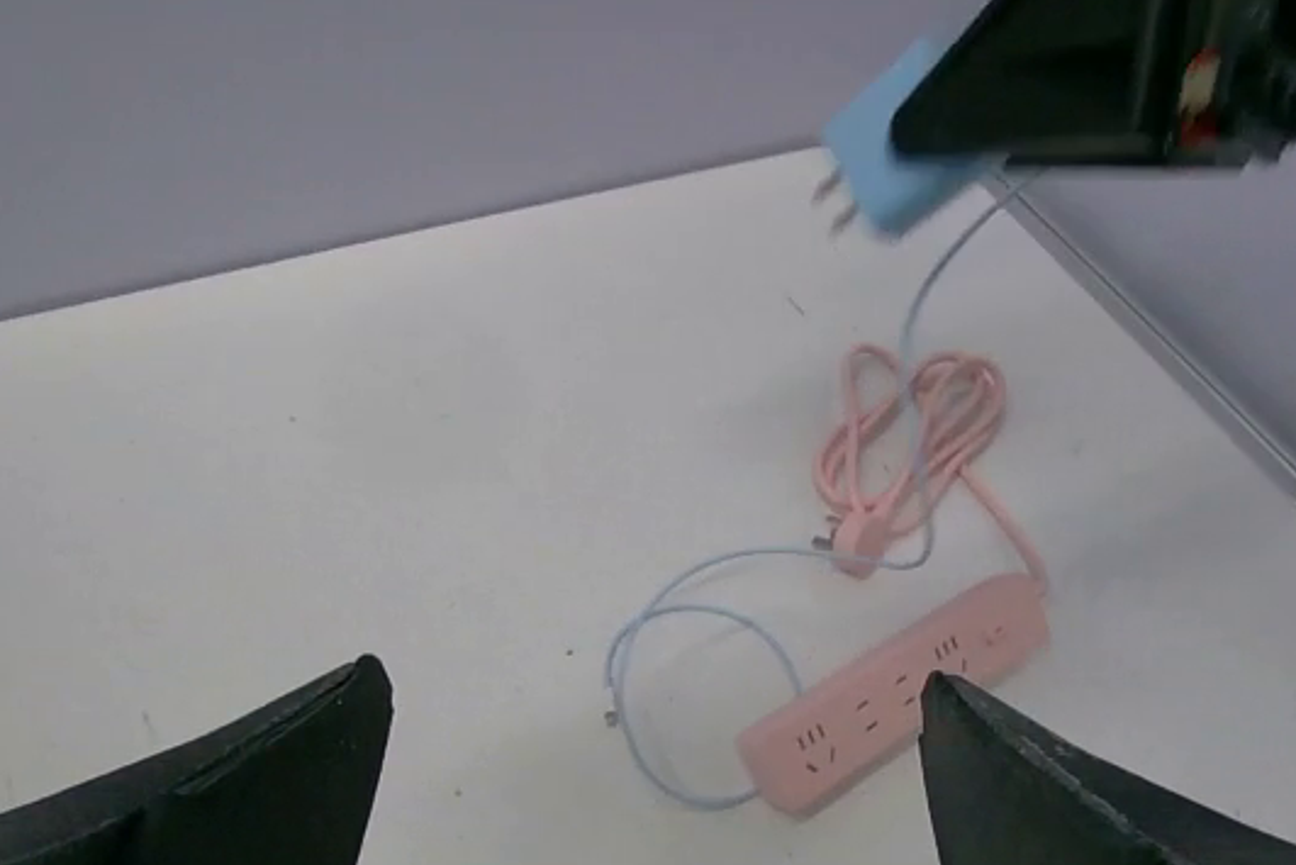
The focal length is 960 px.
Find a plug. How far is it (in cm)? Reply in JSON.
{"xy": [897, 191], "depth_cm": 30.3}
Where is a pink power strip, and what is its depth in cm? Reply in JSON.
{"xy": [822, 741], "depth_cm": 49.1}
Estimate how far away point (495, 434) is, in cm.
61.2
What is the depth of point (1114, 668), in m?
0.579
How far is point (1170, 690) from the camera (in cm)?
57.5
